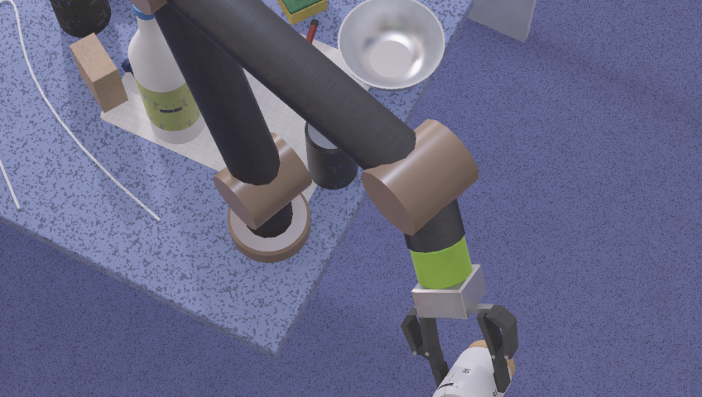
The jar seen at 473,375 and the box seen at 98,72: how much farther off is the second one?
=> 0.31 metres
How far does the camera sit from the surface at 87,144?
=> 1.79 metres
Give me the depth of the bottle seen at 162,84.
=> 1.63 metres
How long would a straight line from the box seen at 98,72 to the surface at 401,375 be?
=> 0.83 metres
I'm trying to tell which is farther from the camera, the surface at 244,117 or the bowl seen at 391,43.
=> the bowl seen at 391,43
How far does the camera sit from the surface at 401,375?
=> 2.29 metres
